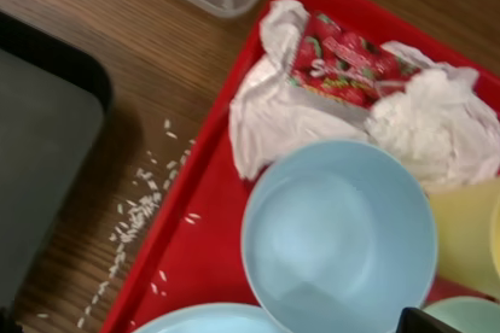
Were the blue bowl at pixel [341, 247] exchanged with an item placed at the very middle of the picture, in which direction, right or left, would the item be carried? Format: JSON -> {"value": "right"}
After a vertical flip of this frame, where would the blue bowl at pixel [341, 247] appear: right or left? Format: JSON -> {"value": "right"}
